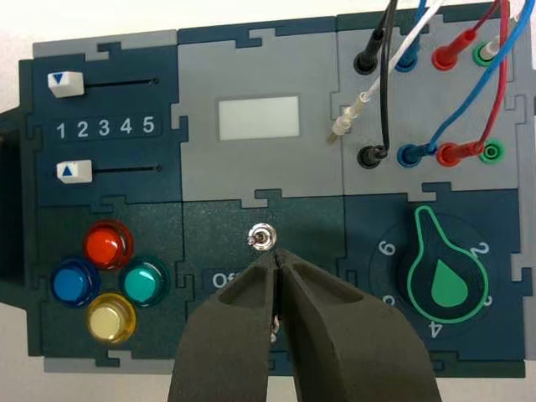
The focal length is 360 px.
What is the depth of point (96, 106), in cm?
23.9
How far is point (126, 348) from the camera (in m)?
0.235
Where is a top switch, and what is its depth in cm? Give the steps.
Pixel: (260, 237)
Endpoints: (247, 237), (276, 237)
Apparent span = 276 - 247 = 29 px
Real span ≈ 1.8 cm
Depth = focal length · real span / apparent span = 360 · 1.8 / 29 = 22.3 cm
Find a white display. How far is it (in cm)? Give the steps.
Pixel: (259, 118)
Endpoints: (219, 120), (298, 116)
Apparent span = √((298 - 219)² + (120 - 116)²) = 79 px
Real span ≈ 5.1 cm
Depth = focal length · real span / apparent span = 360 · 5.1 / 79 = 23.2 cm
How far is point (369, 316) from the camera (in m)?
0.081
